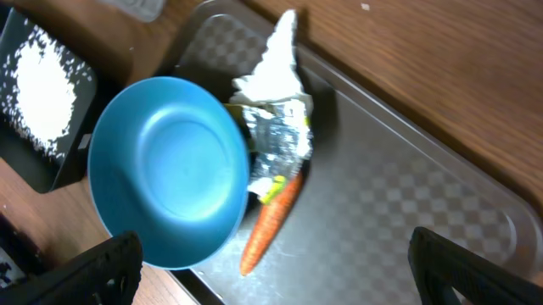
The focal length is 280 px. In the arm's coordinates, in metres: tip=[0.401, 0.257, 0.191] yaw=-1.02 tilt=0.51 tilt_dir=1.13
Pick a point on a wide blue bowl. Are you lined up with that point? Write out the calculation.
Wide blue bowl: at (168, 158)
Going straight down, the gripper lands at: (326, 184)
Gap right in the image ≈ -0.187 m
Gap up in the image ≈ 0.024 m
Image right, in the arm's axes = (cos(yaw), sin(yaw)) = (cos(-1.02), sin(-1.02)) = (0.523, -0.852)
Image up, in the arm's axes = (-sin(yaw), cos(yaw)) = (0.852, 0.523)
Move = gap right * image right + gap up * image up = -0.187 * (0.523, -0.852) + 0.024 * (0.852, 0.523) = (-0.077, 0.172) m
New position = tip + move = (0.401, 0.257) + (-0.077, 0.172) = (0.324, 0.429) m
Length of the move = sqrt((-0.077)^2 + 0.172^2) = 0.188 m
Lined up (within 0.02 m)? 0.188 >= 0.02, so no
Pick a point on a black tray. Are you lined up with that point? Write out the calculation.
Black tray: at (391, 183)
Going straight down, the gripper lands at: (326, 184)
Gap right in the image ≈ 0.062 m
Gap up in the image ≈ 0.004 m
Image right, in the arm's axes = (cos(yaw), sin(yaw)) = (cos(-1.02), sin(-1.02)) = (0.523, -0.852)
Image up, in the arm's axes = (-sin(yaw), cos(yaw)) = (0.852, 0.523)
Move = gap right * image right + gap up * image up = 0.062 * (0.523, -0.852) + 0.004 * (0.852, 0.523) = (0.036, -0.051) m
New position = tip + move = (0.401, 0.257) + (0.036, -0.051) = (0.437, 0.206) m
Length of the move = sqrt(0.036^2 + (-0.051)^2) = 0.062 m
Lined up (within 0.02 m)? 0.062 >= 0.02, so no
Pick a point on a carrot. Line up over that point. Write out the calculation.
Carrot: at (274, 212)
Going straight down, the gripper lands at: (326, 184)
Gap right in the image ≈ -0.048 m
Gap up in the image ≈ -0.026 m
Image right, in the arm's axes = (cos(yaw), sin(yaw)) = (cos(-1.02), sin(-1.02)) = (0.523, -0.852)
Image up, in the arm's axes = (-sin(yaw), cos(yaw)) = (0.852, 0.523)
Move = gap right * image right + gap up * image up = -0.048 * (0.523, -0.852) + (-0.026) * (0.852, 0.523) = (-0.047, 0.027) m
New position = tip + move = (0.401, 0.257) + (-0.047, 0.027) = (0.354, 0.284) m
Length of the move = sqrt((-0.047)^2 + 0.027^2) = 0.054 m
Lined up to begin with (within 0.02 m)? 0.054 >= 0.02, so no
